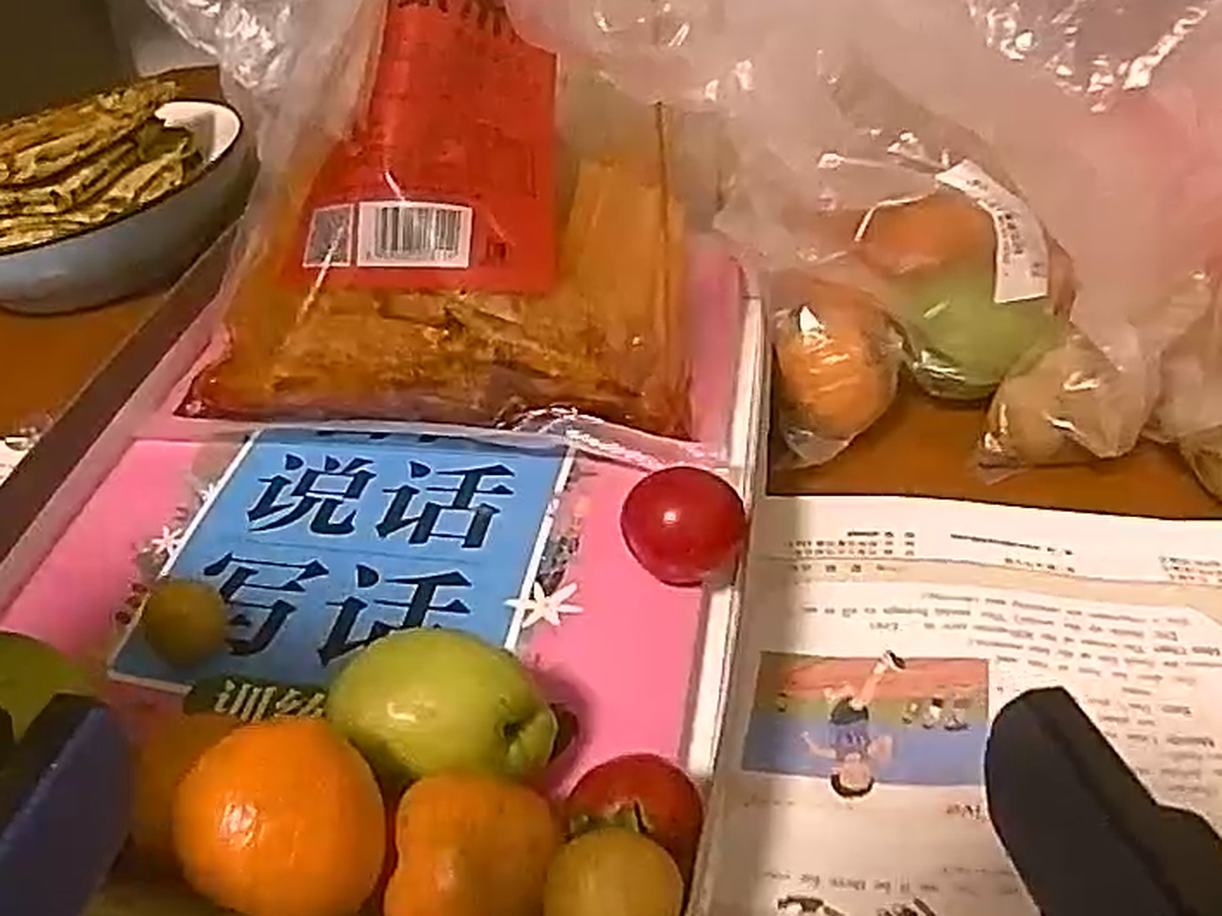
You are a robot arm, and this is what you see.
**From the camera's view, the space between the tomato at (630, 790) and the apple at (427, 697) lies on which side of the apple at (427, 697), left or right?**
Right

**Which way would a fan aimed from the glossy red fruit at (687, 526) at the apple at (427, 697) push the air, left or right as seen by the camera?**
Left

